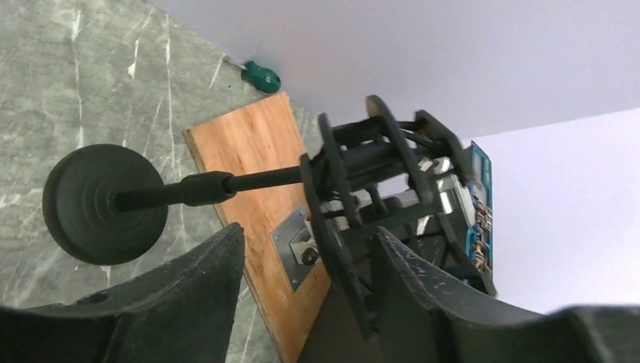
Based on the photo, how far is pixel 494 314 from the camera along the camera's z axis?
0.06 meters

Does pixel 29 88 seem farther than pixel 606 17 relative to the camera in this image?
No

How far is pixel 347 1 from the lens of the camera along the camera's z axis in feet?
1.44

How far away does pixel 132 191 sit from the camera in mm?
323

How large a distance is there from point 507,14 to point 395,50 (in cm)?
14.6

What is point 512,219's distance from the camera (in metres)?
0.74

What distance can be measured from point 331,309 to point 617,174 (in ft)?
1.89

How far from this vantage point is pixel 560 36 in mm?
506

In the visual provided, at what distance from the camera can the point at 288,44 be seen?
1.678ft

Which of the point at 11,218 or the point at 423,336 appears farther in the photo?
the point at 11,218

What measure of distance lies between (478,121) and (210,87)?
1.754 ft

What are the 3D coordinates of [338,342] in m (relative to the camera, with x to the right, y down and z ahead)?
(0.024, 0.207, 0.478)

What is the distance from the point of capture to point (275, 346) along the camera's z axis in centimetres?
51.5

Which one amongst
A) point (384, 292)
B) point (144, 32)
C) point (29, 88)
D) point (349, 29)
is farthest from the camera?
point (349, 29)

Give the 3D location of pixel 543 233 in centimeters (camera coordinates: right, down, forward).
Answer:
(43.0, 10.0, 71.1)

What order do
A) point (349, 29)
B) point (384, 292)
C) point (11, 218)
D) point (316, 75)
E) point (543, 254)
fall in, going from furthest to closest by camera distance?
point (543, 254), point (316, 75), point (349, 29), point (11, 218), point (384, 292)

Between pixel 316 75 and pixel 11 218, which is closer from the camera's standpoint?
pixel 11 218

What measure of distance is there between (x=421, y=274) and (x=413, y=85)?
1.899ft

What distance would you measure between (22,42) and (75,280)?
198 mm

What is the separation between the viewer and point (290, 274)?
1.795 feet

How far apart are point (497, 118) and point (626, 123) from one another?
22.5cm

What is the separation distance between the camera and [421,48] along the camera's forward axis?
531 mm

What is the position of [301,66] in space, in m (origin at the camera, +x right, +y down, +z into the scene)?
(-0.028, -0.172, 0.564)
